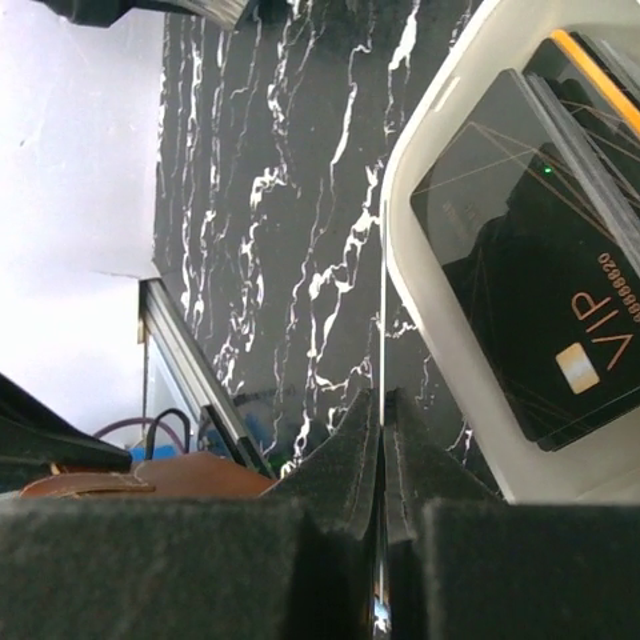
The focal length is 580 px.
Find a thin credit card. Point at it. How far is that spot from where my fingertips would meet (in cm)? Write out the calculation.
Where the fingertips would meet: pixel (382, 400), depth ≈ 14.9 cm
Thin credit card: pixel (579, 340), depth ≈ 14.1 cm
Ahead = object depth - fingertip depth = 14.1 - 14.9 = -0.8 cm
Right of the fingertips ≈ 4.8 cm
Down from the fingertips ≈ -1.5 cm
Distance = √(ahead² + right² + down²) = √((-0.8)² + 4.8² + (-1.5)²) = 5.1 cm
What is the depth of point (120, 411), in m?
0.820
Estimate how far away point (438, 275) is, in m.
0.179
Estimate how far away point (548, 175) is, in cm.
14.1
